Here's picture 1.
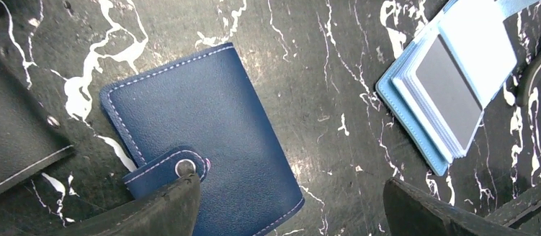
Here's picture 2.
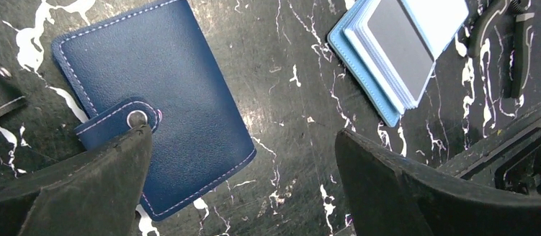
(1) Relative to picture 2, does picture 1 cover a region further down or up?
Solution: up
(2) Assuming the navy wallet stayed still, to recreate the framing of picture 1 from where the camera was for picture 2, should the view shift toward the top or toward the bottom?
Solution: toward the top
